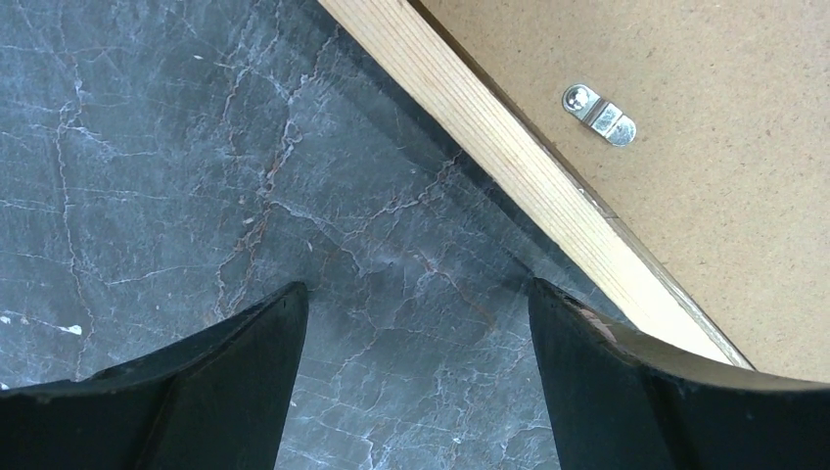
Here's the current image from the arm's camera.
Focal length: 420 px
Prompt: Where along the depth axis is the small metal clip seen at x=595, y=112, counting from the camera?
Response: That's 11.4 cm.

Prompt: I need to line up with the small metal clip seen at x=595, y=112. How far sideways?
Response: I'd say 4.9 cm right.

